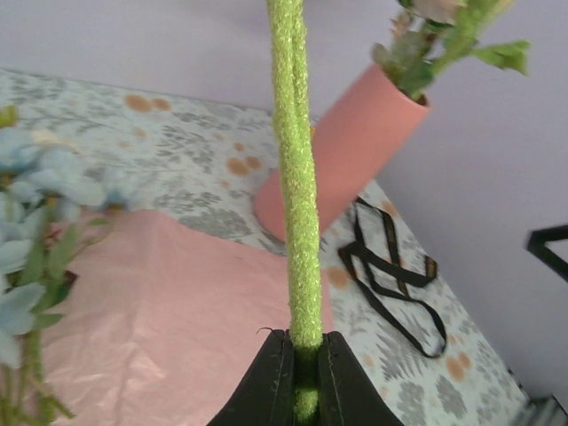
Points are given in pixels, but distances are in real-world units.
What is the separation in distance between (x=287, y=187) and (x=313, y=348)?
35 mm

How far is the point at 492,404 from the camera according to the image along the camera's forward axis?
2.004ft

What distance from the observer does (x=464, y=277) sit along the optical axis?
0.820 m

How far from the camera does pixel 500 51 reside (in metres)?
0.338

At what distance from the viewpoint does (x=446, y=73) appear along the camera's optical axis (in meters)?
0.813

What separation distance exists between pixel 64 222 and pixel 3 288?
0.089 m

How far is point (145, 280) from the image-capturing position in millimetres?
420

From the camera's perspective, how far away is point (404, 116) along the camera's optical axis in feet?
1.418

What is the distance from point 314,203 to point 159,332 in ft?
1.200

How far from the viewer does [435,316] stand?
2.190 ft

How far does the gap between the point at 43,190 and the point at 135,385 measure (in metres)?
0.193

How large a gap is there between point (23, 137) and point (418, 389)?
1.858 feet

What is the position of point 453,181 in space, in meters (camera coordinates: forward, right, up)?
(0.821, 0.371, 0.069)

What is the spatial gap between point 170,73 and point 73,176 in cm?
33.7

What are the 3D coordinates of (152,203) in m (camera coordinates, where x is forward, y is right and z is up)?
(0.499, -0.168, 0.012)

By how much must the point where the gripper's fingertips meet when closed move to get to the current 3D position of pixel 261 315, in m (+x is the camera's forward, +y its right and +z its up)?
(0.382, -0.033, -0.093)

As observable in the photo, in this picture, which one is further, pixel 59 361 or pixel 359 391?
pixel 59 361

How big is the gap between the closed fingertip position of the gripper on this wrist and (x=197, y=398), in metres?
0.331

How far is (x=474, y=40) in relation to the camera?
35.6cm

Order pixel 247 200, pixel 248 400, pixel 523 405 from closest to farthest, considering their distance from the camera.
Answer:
pixel 248 400, pixel 247 200, pixel 523 405

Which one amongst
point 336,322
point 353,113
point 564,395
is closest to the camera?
point 353,113

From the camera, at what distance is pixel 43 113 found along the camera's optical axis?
493 mm

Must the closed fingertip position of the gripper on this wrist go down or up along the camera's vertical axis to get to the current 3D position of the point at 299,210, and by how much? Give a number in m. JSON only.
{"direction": "up", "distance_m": 0.035}

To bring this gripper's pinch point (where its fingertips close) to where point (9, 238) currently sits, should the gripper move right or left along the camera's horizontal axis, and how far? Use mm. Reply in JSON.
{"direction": "left", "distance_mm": 221}

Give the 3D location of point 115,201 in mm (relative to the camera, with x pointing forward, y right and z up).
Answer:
(433, -186, 13)

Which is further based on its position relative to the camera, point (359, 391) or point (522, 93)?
point (522, 93)

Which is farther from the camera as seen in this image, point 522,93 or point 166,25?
point 522,93
